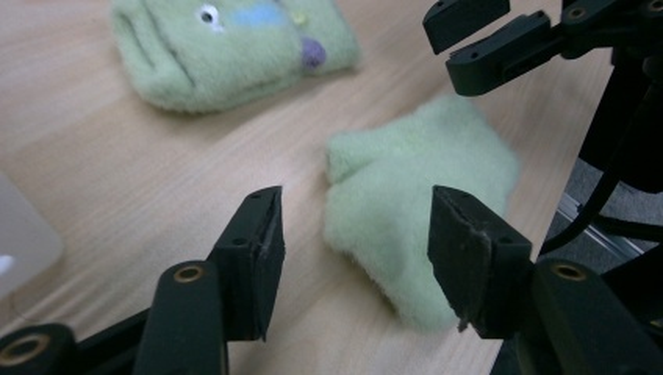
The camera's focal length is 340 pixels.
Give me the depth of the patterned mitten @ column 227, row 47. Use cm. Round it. Roughly 15 centimeters.
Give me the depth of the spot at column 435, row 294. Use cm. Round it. Roughly 12 centimeters.
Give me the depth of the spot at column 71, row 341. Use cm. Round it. Roughly 5 centimeters.
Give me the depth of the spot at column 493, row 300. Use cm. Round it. Roughly 7 centimeters.
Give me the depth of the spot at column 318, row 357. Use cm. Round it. Roughly 12 centimeters.
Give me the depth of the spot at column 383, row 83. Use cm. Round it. Roughly 20 centimeters.
